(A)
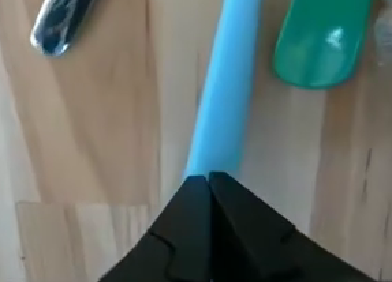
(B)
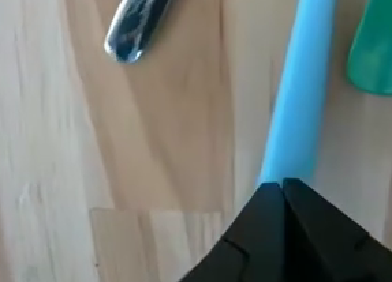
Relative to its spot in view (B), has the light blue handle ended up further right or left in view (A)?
left
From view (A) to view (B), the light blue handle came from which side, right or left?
left
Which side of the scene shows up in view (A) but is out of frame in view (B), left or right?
right
